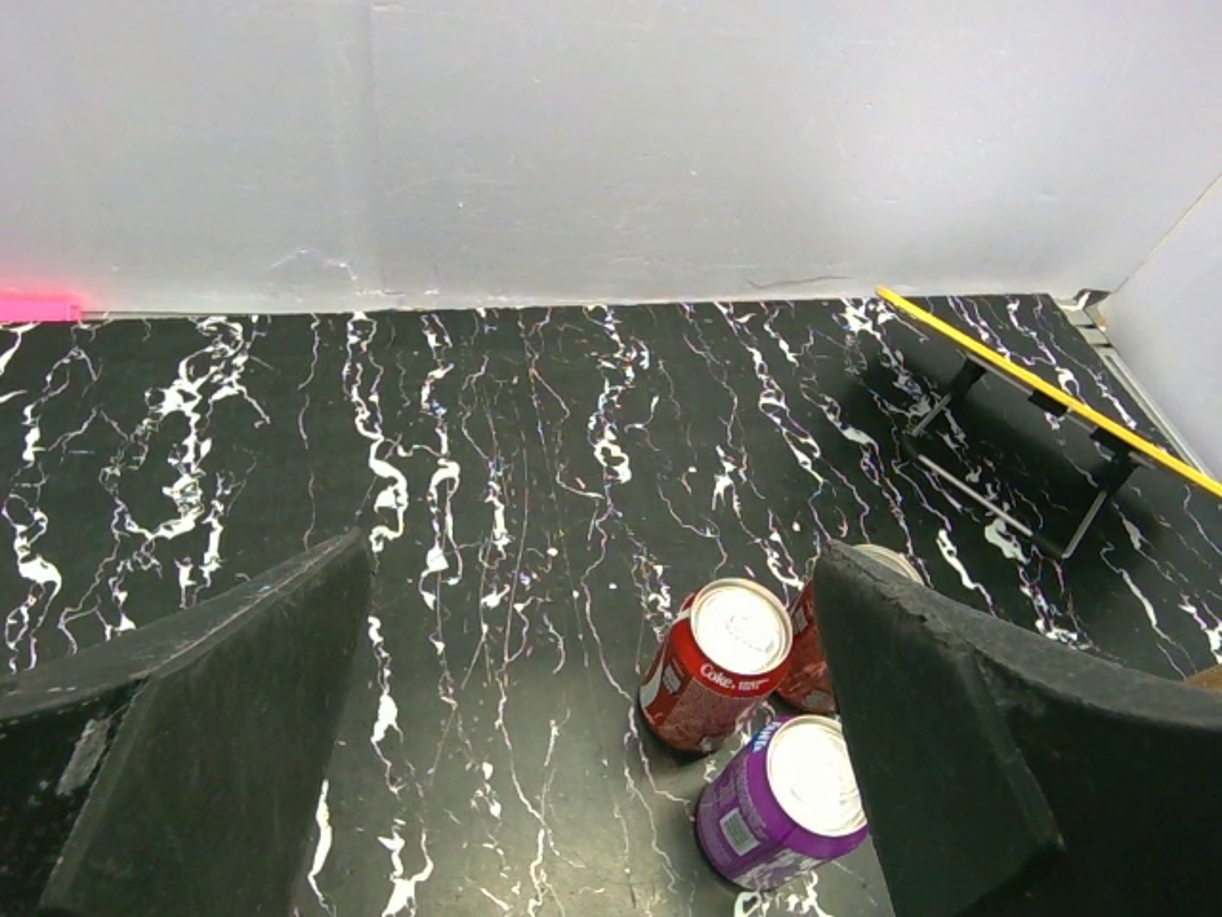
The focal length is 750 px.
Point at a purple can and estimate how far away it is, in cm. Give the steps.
Position in the image: (783, 812)
Endpoints: (749, 743), (810, 868)
Span in pixels = √((810 − 749)² + (868 − 743)²) = 139 px
Real span ≈ 6.0 cm
Distance = focal length × real span / span in pixels = 750 × 6.0 / 139 = 32.4 cm
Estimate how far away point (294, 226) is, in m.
0.591
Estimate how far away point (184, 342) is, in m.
0.592
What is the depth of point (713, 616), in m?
0.385
